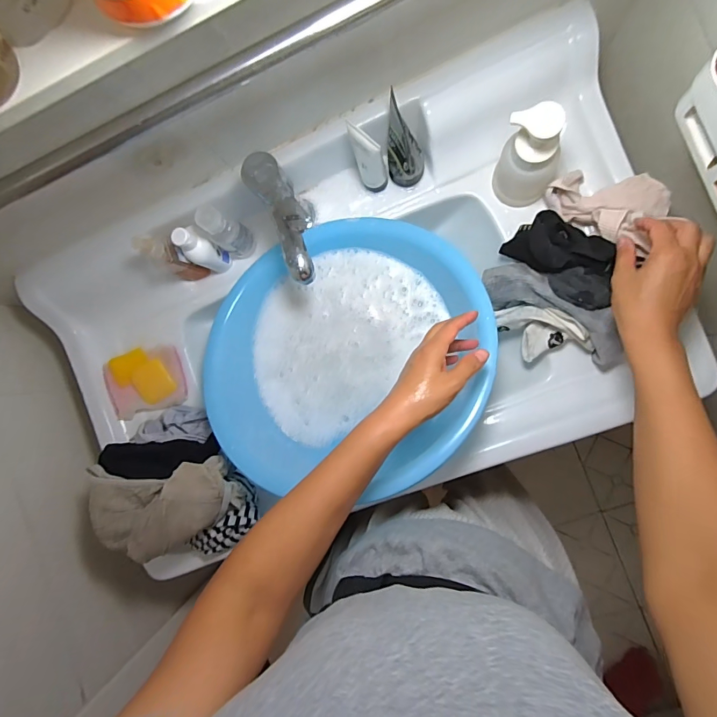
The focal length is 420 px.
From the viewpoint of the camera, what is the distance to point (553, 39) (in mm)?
493

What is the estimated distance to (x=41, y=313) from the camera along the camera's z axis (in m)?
0.620

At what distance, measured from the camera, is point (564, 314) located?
1.703 ft

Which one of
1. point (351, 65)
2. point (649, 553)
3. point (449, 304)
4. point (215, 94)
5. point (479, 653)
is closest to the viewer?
point (479, 653)

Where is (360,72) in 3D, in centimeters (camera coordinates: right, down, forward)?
(0.2, -33.4, 49.7)

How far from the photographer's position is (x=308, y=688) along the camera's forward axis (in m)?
0.244

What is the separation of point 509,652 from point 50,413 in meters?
0.721

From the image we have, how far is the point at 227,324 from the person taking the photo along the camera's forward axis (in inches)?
23.45

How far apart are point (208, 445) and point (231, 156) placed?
1.245 ft

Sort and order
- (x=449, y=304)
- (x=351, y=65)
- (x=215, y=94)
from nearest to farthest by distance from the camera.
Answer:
(x=215, y=94), (x=351, y=65), (x=449, y=304)

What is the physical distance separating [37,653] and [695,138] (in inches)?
37.14

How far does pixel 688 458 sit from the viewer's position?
350 mm

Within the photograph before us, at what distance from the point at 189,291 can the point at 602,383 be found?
0.593 metres

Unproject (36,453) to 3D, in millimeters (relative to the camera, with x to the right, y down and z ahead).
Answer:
(-484, 144, 639)

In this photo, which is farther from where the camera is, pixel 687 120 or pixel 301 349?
pixel 301 349

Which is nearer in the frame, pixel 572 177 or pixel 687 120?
pixel 687 120

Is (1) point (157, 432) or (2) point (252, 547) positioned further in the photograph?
(1) point (157, 432)

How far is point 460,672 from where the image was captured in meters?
0.241

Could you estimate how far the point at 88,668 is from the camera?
23.49 inches

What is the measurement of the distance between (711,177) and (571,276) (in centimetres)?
16.1

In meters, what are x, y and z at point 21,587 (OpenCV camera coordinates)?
(-0.438, 0.299, 0.553)

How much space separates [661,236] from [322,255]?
15.85 inches

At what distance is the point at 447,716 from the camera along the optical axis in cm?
22.2
